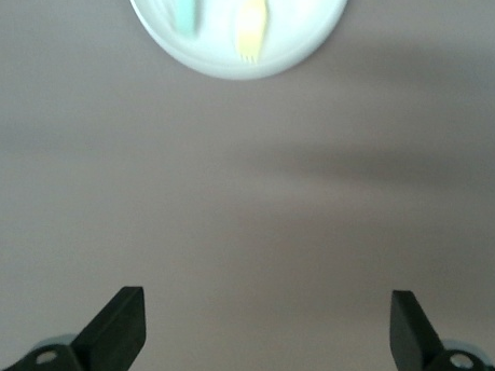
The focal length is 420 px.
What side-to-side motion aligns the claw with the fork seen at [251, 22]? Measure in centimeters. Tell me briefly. Around 2.9cm to the left.
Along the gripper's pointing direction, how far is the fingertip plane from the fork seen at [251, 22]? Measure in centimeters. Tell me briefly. Looks like 23.3cm.
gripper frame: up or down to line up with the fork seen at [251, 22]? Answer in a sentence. Move the gripper up.
